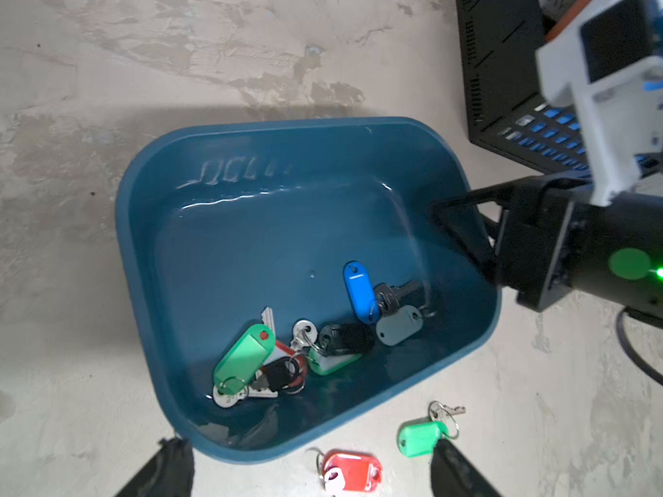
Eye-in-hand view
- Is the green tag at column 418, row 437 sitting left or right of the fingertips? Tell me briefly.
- Right, that's it.
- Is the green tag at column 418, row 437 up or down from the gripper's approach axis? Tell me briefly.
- You'd move down.
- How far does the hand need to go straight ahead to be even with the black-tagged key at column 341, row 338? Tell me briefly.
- Still 13.3 cm.
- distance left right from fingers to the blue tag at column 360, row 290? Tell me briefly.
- Approximately 3.8 cm to the right.
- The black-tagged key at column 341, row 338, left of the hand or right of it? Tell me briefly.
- Easy: right.
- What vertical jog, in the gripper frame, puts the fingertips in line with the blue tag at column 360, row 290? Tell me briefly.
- It's 4.2 cm down.
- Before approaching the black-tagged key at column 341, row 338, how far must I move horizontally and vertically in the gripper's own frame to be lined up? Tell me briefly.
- Move 2.1 cm to the right and 6.3 cm down.
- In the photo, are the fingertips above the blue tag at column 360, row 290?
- No.
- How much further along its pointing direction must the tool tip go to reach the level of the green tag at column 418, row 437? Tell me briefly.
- Around 11.2 cm to go.
